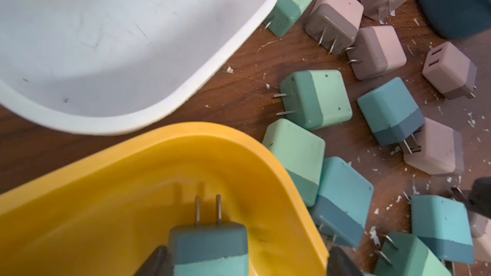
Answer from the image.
How far left or right should I steer the arm to line up with the teal-blue cube plug seen at <210, 269> (cm)? Count right as positive.
-1.8
What is the remaining forward travel for the fingers to reach the teal-blue cube plug seen at <210, 269> (cm)?
1.8
